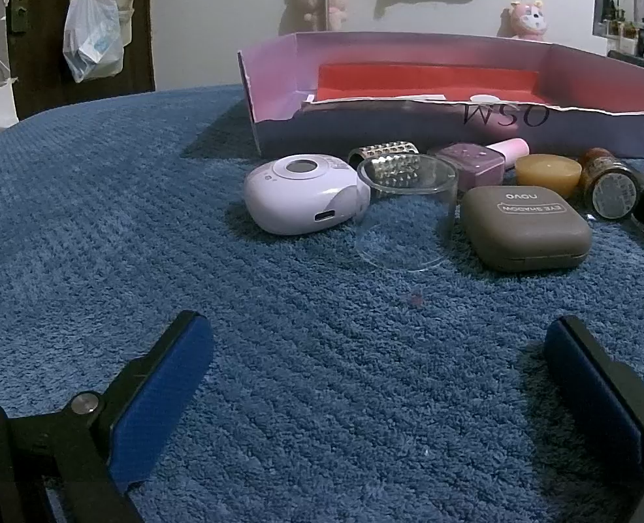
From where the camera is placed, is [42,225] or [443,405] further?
[42,225]

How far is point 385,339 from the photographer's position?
118mm

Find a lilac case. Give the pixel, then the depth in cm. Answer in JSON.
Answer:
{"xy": [305, 194], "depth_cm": 16.0}

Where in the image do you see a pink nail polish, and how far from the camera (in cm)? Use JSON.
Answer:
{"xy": [476, 162], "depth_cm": 18.3}

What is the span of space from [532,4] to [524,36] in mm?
143

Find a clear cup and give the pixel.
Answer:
[407,205]

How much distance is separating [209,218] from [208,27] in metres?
1.41

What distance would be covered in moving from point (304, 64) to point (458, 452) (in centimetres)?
41.9

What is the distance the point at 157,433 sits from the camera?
8.4 centimetres

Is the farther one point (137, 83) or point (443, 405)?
point (137, 83)

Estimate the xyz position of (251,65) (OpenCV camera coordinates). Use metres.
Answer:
(-0.048, -0.123, 0.234)

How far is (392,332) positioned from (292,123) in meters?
0.15

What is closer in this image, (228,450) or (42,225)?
(228,450)

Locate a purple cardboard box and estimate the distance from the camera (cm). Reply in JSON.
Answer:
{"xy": [458, 127], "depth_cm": 22.2}

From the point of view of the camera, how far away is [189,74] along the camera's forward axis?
136.9 centimetres

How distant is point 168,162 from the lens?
25.3 centimetres

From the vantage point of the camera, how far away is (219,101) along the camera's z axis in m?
0.41

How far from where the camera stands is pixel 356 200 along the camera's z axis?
6.75 inches

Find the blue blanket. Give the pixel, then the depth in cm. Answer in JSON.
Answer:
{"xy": [53, 256], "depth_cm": 16.1}

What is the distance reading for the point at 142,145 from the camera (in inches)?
11.39

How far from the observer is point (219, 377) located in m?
0.11

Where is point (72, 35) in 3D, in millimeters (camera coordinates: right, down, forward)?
(-660, -527, 758)

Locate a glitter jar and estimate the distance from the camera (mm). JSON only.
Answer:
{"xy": [610, 188], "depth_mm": 154}
